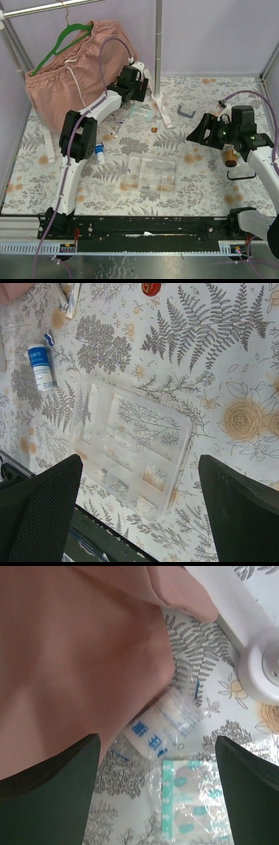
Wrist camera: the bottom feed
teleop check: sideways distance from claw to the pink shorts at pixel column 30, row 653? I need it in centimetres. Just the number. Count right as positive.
-10.3
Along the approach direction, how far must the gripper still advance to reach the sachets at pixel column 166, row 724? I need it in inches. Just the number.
1.0
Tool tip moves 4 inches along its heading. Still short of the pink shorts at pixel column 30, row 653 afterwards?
no
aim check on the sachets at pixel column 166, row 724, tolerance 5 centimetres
yes
